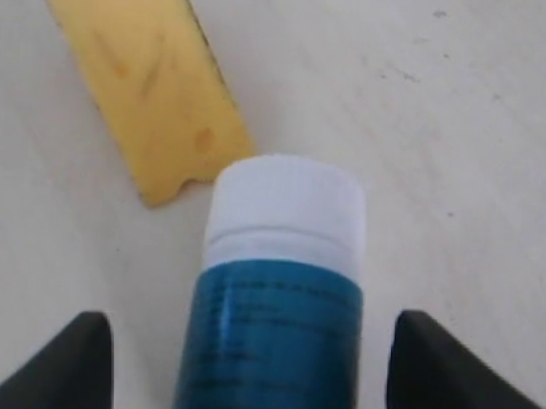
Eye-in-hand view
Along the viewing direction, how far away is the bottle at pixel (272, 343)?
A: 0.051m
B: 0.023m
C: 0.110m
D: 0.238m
C
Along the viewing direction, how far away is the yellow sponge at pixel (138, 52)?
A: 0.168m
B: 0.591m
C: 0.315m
A
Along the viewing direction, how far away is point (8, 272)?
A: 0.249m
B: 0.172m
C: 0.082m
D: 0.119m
B
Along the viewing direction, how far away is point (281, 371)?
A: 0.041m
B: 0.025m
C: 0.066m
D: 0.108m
D
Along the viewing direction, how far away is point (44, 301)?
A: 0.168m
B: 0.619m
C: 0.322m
A
